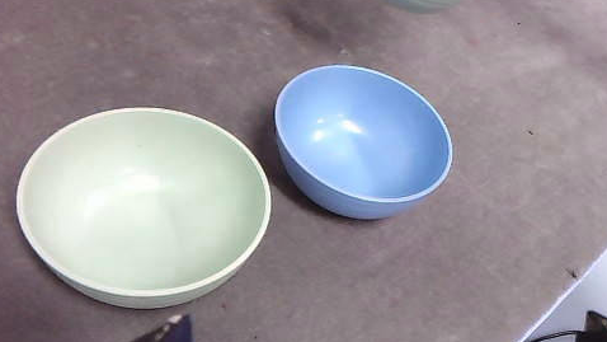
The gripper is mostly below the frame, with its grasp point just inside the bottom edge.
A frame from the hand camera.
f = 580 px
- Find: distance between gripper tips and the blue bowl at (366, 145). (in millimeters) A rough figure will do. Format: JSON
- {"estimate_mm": 363}
